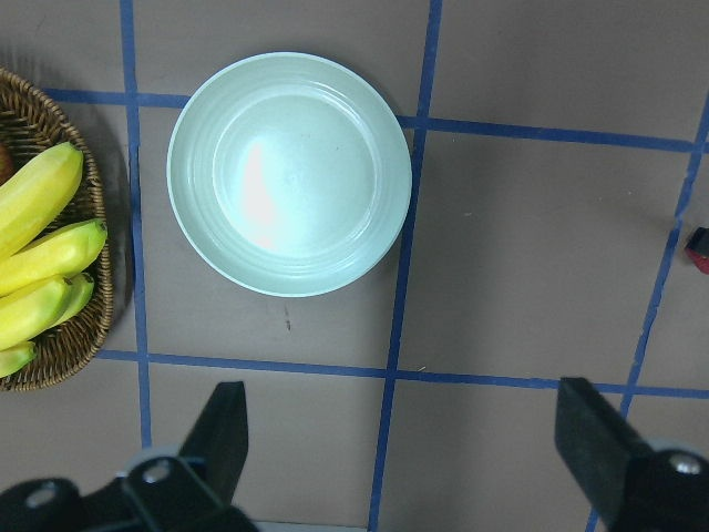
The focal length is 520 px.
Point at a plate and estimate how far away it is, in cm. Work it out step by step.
Position in the image: (289, 165)
Edges: (288, 52), (288, 296)
Apparent span = 296 - 52 = 244 px
Physical span ≈ 19.8 cm
Distance from the camera = focal length * physical span / apparent span = 520 * 19.8 / 244 = 42.2 cm
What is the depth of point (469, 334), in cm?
49.4
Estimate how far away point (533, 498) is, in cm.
55.7
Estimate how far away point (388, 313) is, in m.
0.486
